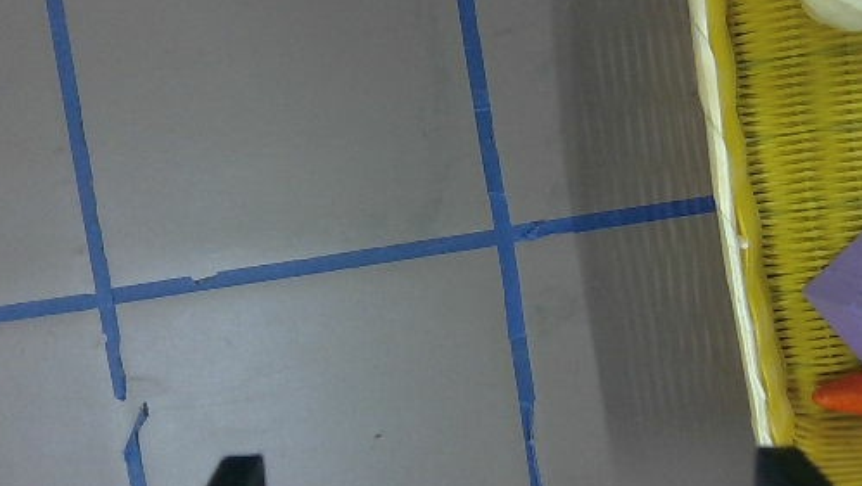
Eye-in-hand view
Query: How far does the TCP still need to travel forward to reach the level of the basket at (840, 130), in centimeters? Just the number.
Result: 31.3
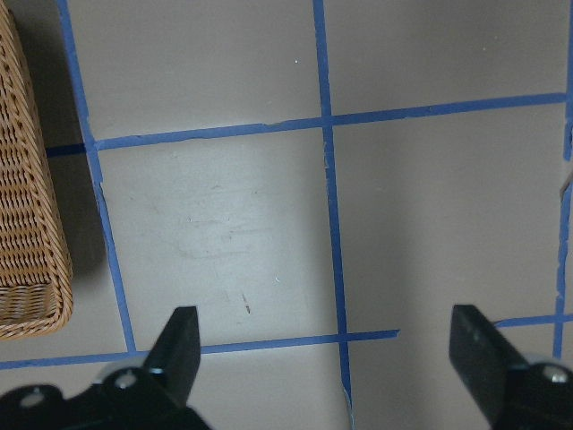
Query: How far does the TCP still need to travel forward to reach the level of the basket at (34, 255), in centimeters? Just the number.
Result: 25.5
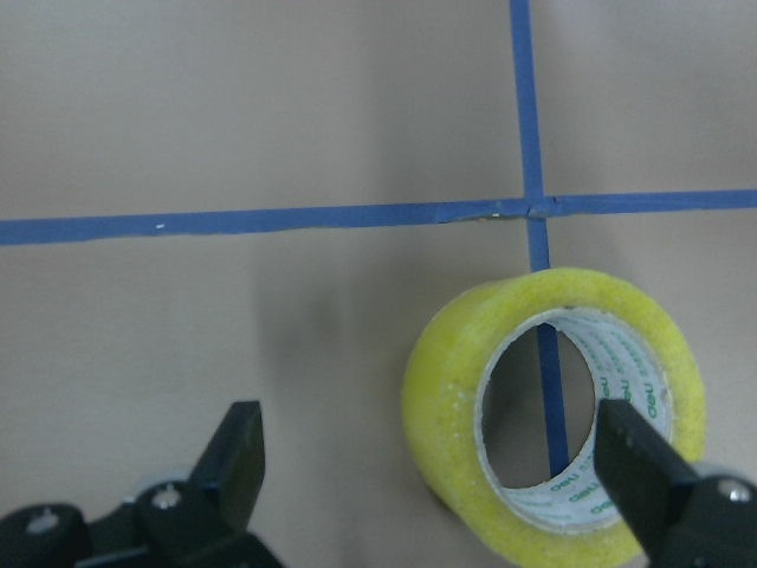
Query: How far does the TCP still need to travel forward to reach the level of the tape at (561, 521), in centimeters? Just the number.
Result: 3.6
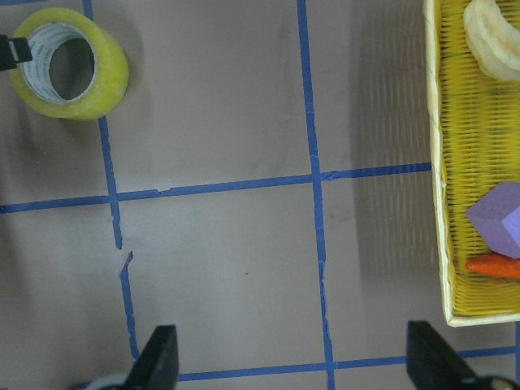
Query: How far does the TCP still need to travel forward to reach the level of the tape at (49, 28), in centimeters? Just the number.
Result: 25.4
